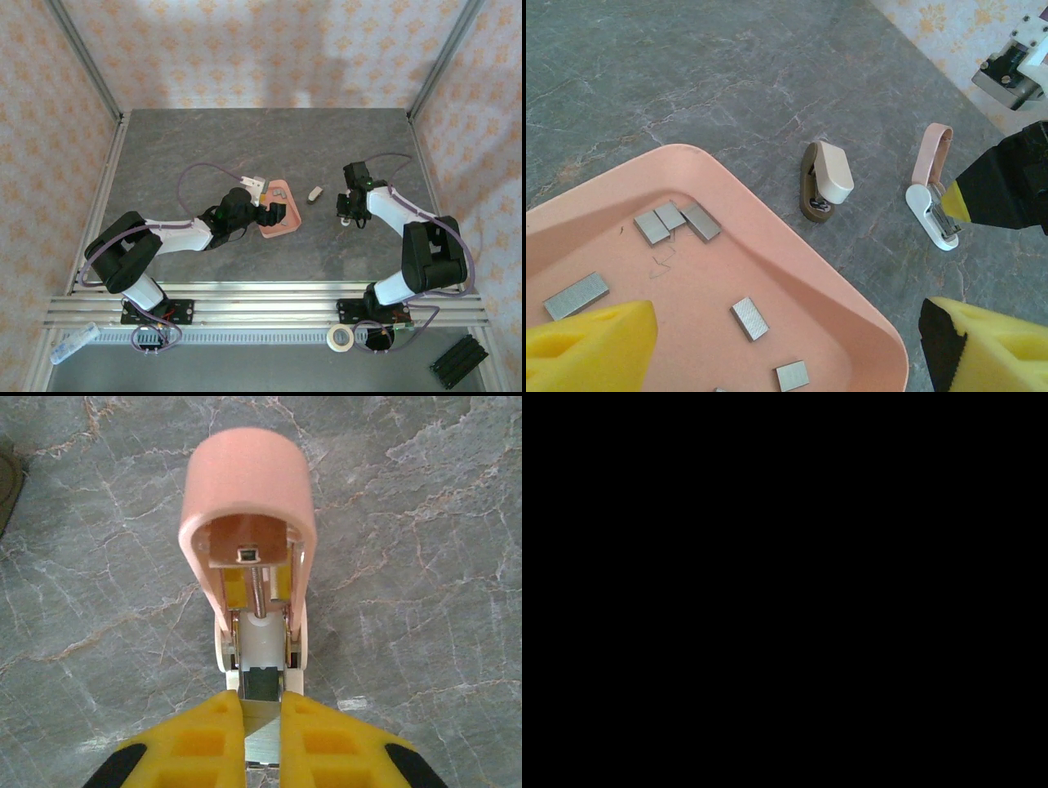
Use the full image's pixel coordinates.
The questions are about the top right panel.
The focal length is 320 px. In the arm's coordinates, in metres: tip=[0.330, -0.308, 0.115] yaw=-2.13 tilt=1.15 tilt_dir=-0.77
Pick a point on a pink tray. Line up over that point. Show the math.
Pink tray: pixel (795, 269)
Going straight down, the gripper lands at: (710, 370)
Gap right in the image ≈ 0.039 m
Gap up in the image ≈ 0.053 m
Image right, in the arm's axes = (cos(yaw), sin(yaw)) = (cos(-2.13), sin(-2.13)) = (-0.531, -0.848)
Image up, in the arm's axes = (-sin(yaw), cos(yaw)) = (0.848, -0.531)
Move = gap right · image right + gap up · image up = 0.039 · (-0.531, -0.848) + 0.053 · (0.848, -0.531) = (0.024, -0.061) m
Target = tip + move = (0.330, -0.308) + (0.024, -0.061) = (0.354, -0.369) m
Length of the move = √(0.024² + (-0.061)²) = 0.066 m
Lined up to begin with (within 0.02 m)? 0.066 ≥ 0.02, so no
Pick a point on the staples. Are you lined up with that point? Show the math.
Staples: pixel (677, 221)
Going straight down, the gripper lands at: (710, 370)
Gap right in the image ≈ -0.033 m
Gap up in the image ≈ 0.079 m
Image right, in the arm's axes = (cos(yaw), sin(yaw)) = (cos(-2.13), sin(-2.13)) = (-0.531, -0.848)
Image up, in the arm's axes = (-sin(yaw), cos(yaw)) = (0.848, -0.531)
Move = gap right · image right + gap up · image up = -0.033 · (-0.531, -0.848) + 0.079 · (0.848, -0.531) = (0.085, -0.014) m
Target = tip + move = (0.330, -0.308) + (0.085, -0.014) = (0.415, -0.322) m
Length of the move = √(0.085² + (-0.014)²) = 0.086 m
Lined up (within 0.02 m)? 0.086 ≥ 0.02, so no
